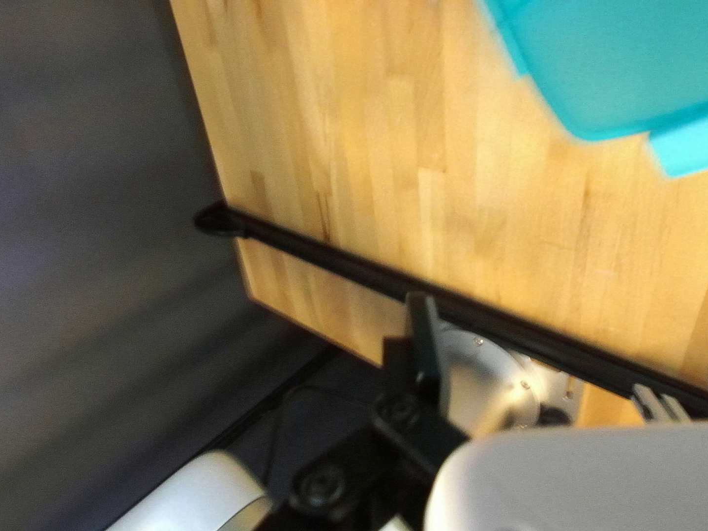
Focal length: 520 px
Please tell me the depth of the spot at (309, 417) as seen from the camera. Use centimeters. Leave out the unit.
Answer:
99.9
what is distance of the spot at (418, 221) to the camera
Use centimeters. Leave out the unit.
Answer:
47.1
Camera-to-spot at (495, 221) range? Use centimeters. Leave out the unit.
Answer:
41.1
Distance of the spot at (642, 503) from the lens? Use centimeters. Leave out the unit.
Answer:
6.8
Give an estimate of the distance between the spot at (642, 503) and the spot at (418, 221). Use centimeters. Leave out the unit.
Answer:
41.1
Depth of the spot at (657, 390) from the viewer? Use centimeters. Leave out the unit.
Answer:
36.4
